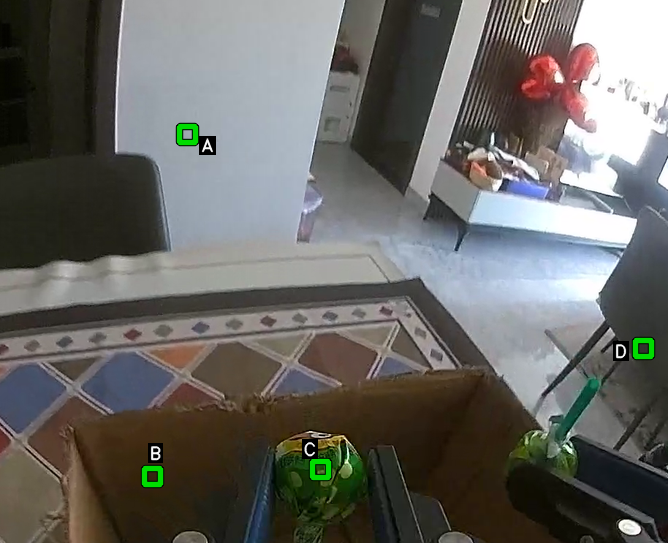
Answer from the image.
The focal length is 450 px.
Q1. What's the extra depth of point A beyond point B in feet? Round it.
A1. roughly 3 feet

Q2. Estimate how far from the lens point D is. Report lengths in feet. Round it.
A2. roughly 4 feet

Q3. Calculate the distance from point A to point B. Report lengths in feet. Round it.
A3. roughly 4 feet

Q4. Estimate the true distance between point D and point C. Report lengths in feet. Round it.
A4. roughly 5 feet

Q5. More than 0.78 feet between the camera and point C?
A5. no

